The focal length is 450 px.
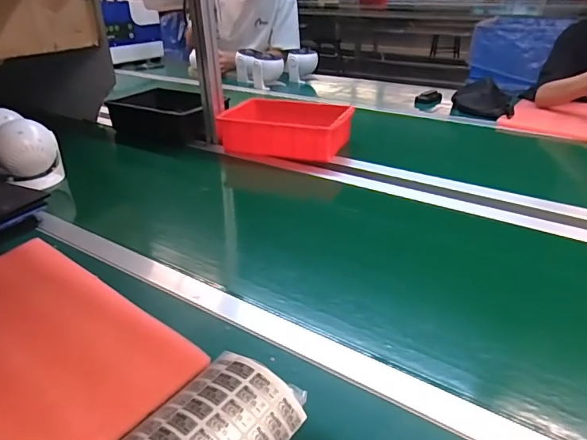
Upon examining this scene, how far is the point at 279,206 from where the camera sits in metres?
1.19

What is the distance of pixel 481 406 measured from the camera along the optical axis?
18.10 inches

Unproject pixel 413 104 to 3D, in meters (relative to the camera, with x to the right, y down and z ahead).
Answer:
(0.387, -0.371, 1.444)

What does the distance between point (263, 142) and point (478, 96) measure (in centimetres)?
65.5

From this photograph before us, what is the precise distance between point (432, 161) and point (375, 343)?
1.03 m

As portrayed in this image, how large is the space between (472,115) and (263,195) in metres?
0.67

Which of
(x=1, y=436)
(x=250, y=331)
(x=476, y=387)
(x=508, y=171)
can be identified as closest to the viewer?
(x=1, y=436)

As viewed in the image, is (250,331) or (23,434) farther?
(250,331)

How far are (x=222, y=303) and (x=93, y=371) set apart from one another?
0.578 ft

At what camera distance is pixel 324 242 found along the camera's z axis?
1176mm

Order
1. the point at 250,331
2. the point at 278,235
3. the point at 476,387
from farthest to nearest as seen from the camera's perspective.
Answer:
1. the point at 278,235
2. the point at 250,331
3. the point at 476,387

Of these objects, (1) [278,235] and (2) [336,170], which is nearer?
(2) [336,170]

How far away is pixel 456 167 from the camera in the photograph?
1.43m

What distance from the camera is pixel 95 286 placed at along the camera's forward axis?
0.61 metres

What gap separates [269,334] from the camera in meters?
0.55

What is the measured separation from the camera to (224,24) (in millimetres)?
1940

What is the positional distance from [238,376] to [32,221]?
21.58 inches

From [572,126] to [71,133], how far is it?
1400mm

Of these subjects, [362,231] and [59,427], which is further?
[362,231]

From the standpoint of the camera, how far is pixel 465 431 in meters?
0.42

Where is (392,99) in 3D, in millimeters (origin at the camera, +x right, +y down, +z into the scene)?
(327, -398, 1482)

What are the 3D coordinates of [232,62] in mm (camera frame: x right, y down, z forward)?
(-244, -635, 1812)

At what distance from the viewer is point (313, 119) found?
114.7 centimetres
